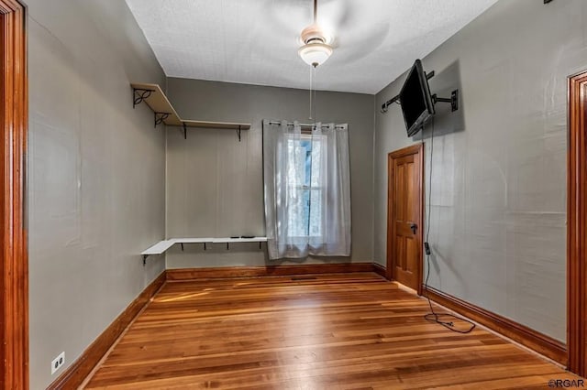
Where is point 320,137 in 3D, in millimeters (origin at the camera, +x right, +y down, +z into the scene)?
(430, -911, 4539)

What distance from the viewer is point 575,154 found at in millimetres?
1961

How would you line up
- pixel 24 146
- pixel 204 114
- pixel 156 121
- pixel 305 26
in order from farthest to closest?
1. pixel 204 114
2. pixel 156 121
3. pixel 305 26
4. pixel 24 146

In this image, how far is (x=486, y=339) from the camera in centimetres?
245

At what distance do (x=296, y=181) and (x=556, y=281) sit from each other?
3.12 m

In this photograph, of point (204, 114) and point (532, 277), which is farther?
point (204, 114)

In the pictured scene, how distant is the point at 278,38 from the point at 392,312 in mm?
3211

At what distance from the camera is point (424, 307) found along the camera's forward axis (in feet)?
10.5

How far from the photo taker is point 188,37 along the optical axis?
3.14 meters

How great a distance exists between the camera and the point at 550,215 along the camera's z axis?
2127mm

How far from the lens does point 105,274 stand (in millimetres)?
2184

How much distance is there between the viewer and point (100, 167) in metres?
2.12

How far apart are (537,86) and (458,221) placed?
137 centimetres

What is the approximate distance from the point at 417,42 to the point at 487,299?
2784 mm

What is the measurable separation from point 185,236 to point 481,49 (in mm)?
4211

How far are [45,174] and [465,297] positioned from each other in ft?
11.6

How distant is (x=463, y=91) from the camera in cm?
295

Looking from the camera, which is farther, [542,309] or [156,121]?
[156,121]

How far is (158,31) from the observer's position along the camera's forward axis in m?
3.03

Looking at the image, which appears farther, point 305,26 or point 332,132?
point 332,132

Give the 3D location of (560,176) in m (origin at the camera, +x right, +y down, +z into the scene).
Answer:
(1.93, -0.14, 2.06)

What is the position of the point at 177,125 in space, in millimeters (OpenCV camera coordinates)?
(-1709, -1020, 4207)

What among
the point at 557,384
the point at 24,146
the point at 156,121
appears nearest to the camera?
the point at 24,146
